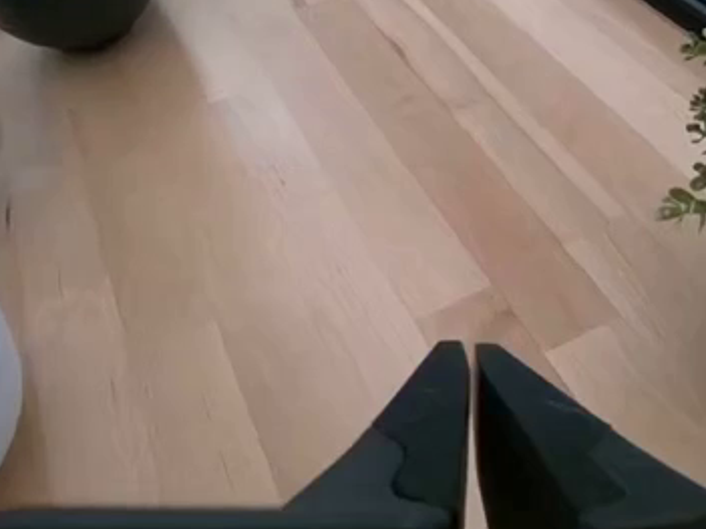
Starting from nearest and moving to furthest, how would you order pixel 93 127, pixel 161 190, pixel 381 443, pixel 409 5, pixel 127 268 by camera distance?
pixel 381 443
pixel 127 268
pixel 161 190
pixel 93 127
pixel 409 5

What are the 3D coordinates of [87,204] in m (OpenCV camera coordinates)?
(-0.168, -0.039, 0.432)

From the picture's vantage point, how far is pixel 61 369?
35.7 cm

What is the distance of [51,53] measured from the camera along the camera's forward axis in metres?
0.547

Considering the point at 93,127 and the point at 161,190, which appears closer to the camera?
the point at 161,190

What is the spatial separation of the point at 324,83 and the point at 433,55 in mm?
83

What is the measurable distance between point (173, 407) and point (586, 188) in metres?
0.260

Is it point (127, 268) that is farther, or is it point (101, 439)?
point (127, 268)

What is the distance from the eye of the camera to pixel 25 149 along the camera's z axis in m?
0.474

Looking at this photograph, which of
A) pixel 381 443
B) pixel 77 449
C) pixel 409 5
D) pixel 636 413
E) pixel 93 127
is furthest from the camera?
pixel 409 5

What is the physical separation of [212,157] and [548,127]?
222mm

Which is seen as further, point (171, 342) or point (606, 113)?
point (606, 113)

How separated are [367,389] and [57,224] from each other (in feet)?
0.767

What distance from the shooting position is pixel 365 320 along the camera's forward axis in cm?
34.5

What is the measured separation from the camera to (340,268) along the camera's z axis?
0.369 m

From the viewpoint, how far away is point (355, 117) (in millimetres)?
447

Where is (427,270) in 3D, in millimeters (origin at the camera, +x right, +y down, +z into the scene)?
(42, 3, 359)

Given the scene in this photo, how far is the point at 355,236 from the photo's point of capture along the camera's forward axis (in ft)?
1.254

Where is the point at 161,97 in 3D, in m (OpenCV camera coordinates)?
(-0.138, -0.123, 0.491)

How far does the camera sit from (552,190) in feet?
1.249

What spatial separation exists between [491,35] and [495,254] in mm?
211

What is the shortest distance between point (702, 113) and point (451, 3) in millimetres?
321

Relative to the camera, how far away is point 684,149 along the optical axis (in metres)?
0.384
